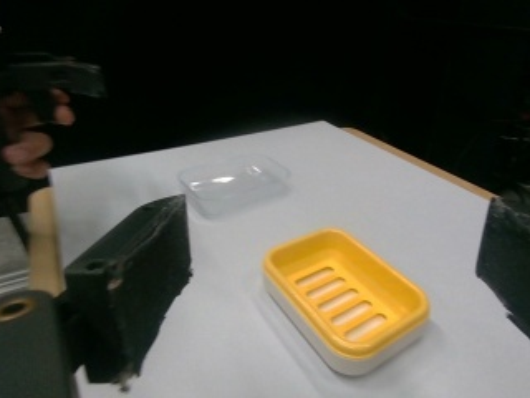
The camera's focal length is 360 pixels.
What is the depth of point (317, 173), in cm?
54.9
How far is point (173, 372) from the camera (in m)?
0.262
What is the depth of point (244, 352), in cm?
27.8
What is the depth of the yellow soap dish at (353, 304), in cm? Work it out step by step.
Actual span ≈ 13.1 cm
Edges: (300, 237), (395, 352)
Span in the image = sqrt((395 - 300)^2 + (352 - 237)^2) = 149 px
Depth = focal length * actual span / span in the image = 360 * 13.1 / 149 = 31.7 cm
